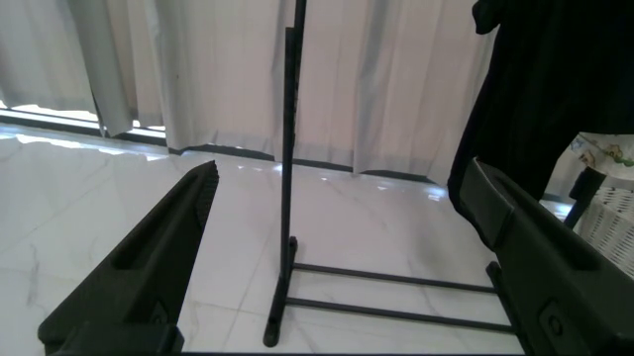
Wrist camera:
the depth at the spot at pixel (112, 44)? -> 1510 mm.
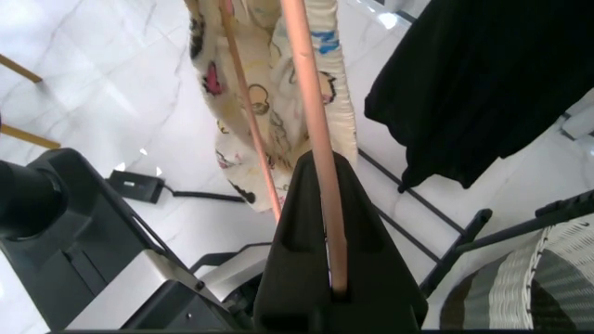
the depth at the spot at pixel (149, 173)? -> 1220 mm.
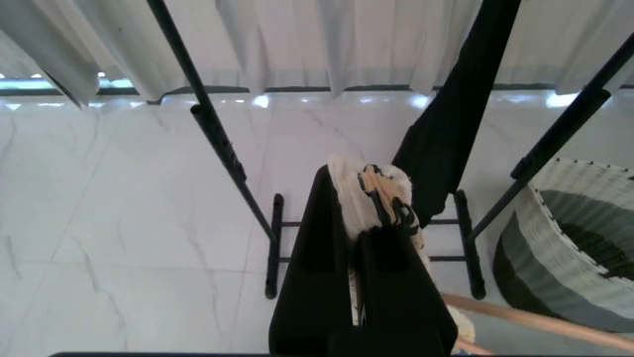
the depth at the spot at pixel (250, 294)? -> 1160 mm.
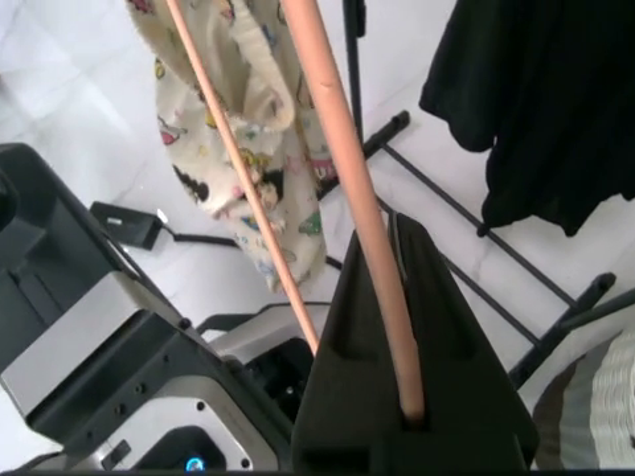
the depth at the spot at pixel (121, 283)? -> 415 mm.
